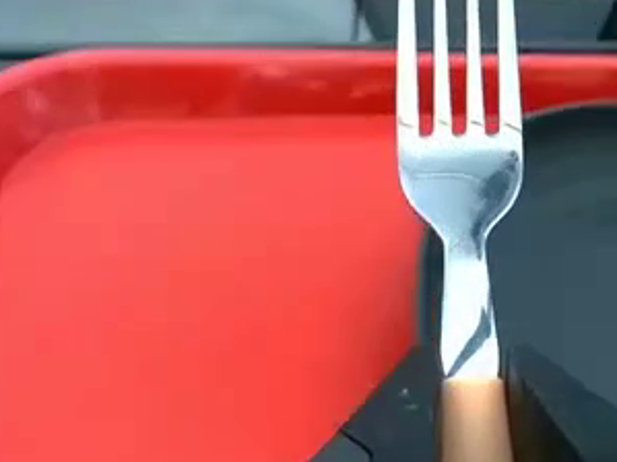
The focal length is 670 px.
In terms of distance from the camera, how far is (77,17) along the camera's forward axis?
207.7 cm

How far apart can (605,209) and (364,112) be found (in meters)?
0.112

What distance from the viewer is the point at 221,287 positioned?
0.232 m

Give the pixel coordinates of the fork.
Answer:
(459, 203)

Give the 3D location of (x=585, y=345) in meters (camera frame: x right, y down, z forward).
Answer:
(0.093, 0.038, 0.213)

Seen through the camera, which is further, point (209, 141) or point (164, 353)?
point (209, 141)

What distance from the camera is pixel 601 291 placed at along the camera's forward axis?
0.748ft

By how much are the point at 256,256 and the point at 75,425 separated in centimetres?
8.1

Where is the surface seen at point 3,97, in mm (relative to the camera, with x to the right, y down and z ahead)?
(-108, -47, 260)

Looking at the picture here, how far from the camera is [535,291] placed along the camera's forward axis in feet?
0.730

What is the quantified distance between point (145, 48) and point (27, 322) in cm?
12.2

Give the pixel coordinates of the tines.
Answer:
(473, 75)

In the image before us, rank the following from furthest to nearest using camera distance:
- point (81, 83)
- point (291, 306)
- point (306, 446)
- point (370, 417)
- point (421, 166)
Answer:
1. point (81, 83)
2. point (291, 306)
3. point (306, 446)
4. point (421, 166)
5. point (370, 417)

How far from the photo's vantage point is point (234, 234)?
24.9 cm

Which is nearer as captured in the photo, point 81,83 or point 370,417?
point 370,417

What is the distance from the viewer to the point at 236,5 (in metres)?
2.227

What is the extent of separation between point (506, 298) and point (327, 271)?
6.4cm

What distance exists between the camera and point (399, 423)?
0.075 metres

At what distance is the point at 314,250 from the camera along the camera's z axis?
246 mm
